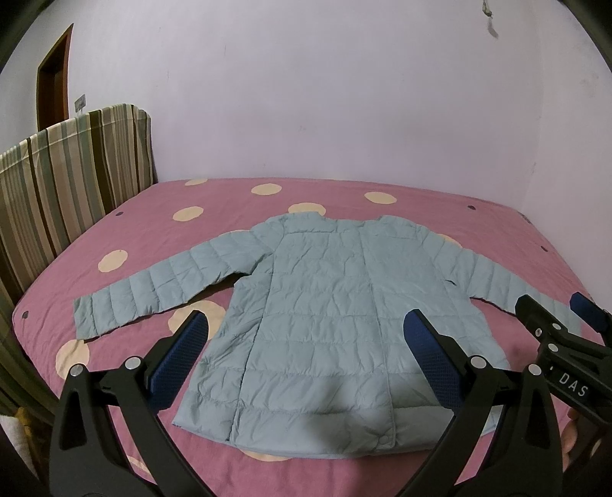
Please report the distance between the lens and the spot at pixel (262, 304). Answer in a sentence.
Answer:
I'd say 38.3 centimetres.
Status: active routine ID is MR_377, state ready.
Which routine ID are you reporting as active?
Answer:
The active routine ID is MR_377.
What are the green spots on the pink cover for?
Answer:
The large spots are cream, not green.
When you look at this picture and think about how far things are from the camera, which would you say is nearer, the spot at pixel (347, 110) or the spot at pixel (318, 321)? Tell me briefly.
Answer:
Closer: the spot at pixel (318, 321)
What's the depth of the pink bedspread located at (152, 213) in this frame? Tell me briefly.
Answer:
Approximately 70.0 centimetres.
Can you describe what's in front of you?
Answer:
A pale quilted garment is spread out flat, with its sleeves stretched to either side, on a pink surface with cream spots. Striped fabric stands at the left, and plain pale walls rise behind. Black gripper parts with dark blue pads reach in along the bottom and right edges.
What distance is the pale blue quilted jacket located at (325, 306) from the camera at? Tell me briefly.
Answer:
Roughly 38.1 centimetres from the viewpoint.
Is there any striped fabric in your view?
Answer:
Yes, at the left.
